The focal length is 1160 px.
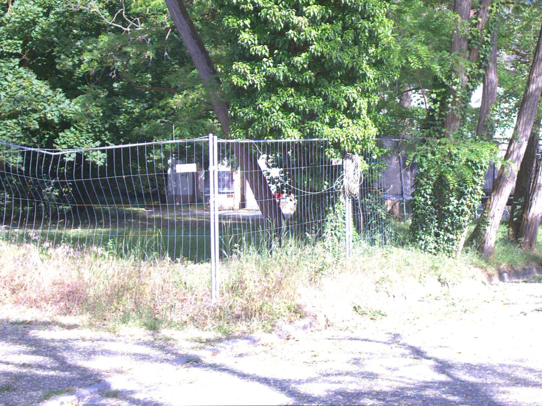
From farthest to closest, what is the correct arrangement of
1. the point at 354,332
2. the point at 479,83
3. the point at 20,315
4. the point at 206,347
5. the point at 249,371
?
the point at 479,83 > the point at 20,315 > the point at 354,332 > the point at 206,347 > the point at 249,371

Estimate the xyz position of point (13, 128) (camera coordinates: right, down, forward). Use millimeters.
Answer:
(-6652, -1928, 30008)

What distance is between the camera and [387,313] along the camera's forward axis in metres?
14.0

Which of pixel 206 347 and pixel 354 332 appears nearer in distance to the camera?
pixel 206 347

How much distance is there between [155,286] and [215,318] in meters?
0.89

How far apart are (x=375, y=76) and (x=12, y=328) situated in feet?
19.0

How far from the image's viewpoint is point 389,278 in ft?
50.0

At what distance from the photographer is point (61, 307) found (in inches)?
520

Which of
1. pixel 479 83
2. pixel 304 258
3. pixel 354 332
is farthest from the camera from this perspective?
pixel 479 83

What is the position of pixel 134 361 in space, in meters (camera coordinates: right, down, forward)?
(-1.21, 1.39, 10.28)

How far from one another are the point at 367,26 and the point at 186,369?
258 inches

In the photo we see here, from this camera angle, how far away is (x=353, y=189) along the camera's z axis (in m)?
15.9

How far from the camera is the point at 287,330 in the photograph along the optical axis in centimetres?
1214

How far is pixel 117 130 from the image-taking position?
32.9 metres

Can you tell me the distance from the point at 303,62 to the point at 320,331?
3.96 meters

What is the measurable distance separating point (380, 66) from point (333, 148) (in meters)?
1.26

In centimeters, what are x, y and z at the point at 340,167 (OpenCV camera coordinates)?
(96, -48, 1585)

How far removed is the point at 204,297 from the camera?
1283 centimetres

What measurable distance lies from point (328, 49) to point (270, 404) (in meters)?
7.47

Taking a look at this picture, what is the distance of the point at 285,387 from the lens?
8.67m

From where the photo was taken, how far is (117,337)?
11.6 meters

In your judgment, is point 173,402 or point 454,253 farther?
point 454,253

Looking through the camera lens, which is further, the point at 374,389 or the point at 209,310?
the point at 209,310
